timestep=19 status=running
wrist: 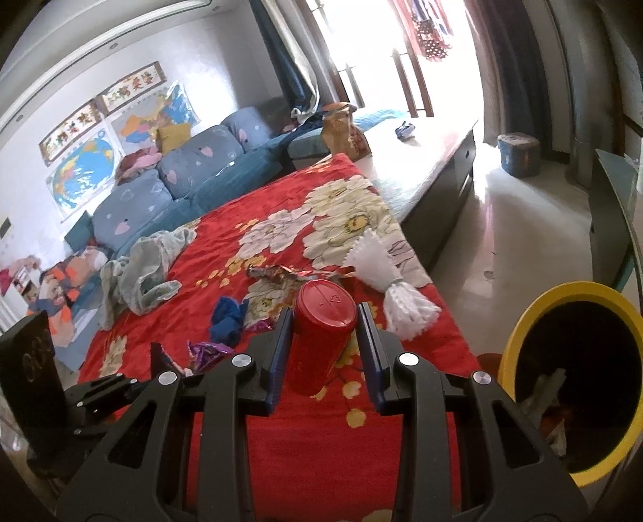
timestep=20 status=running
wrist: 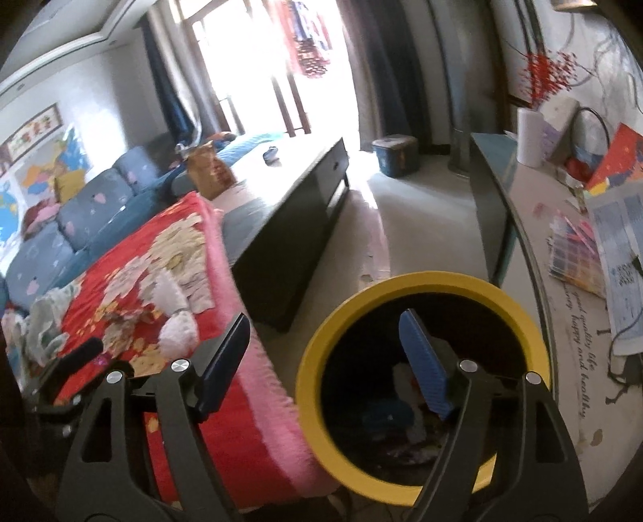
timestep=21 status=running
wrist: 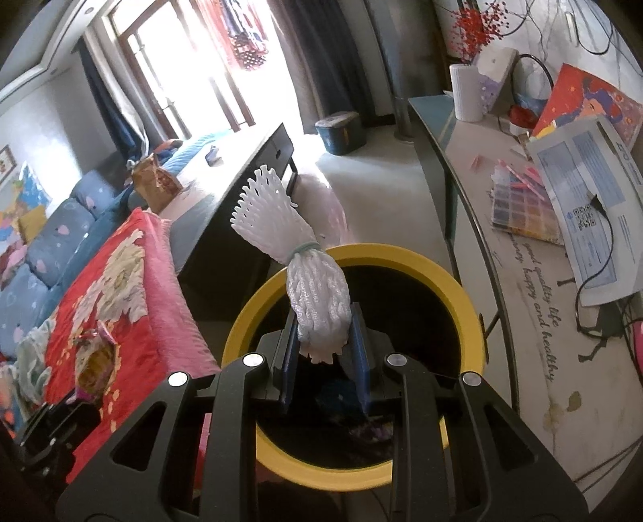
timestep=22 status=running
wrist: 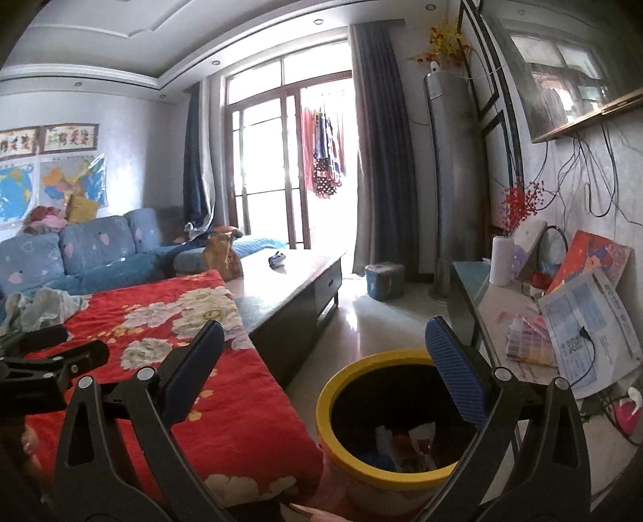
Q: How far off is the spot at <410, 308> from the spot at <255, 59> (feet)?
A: approx 10.5 ft
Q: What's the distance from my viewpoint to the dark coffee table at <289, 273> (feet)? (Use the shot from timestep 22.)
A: Around 4.3 ft.
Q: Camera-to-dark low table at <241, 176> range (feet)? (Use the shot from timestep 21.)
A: Roughly 2.9 ft from the viewpoint.
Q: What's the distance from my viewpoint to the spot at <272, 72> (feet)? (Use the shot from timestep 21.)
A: I'd estimate 7.1 ft.
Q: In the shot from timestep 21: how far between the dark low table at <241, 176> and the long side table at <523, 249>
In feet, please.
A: Roughly 3.0 ft.
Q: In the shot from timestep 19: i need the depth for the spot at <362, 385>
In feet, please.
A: Its depth is about 0.6 ft.
